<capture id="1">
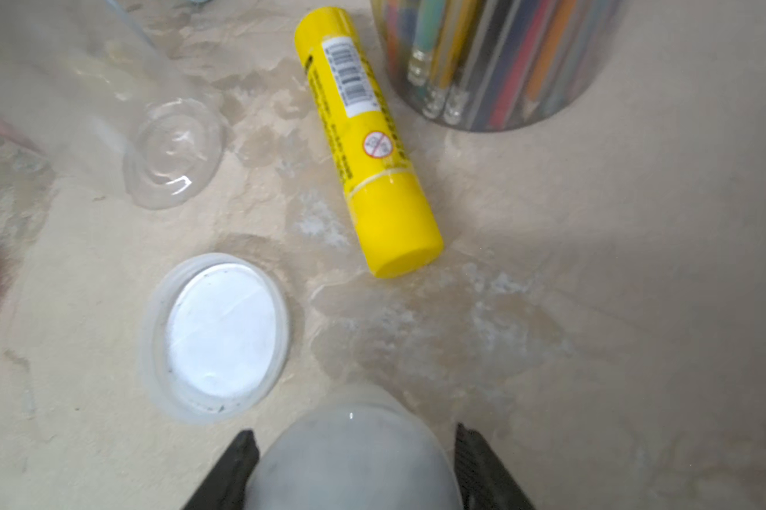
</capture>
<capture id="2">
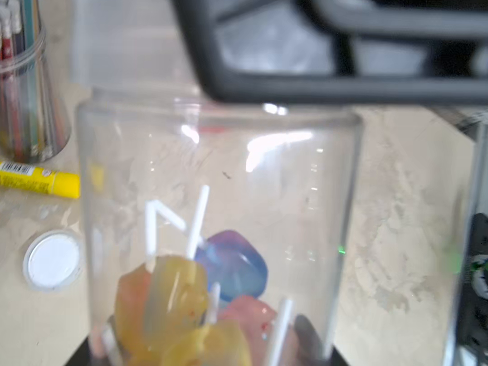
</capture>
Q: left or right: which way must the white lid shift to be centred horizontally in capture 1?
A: Right
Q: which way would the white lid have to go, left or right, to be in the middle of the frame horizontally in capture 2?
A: Right
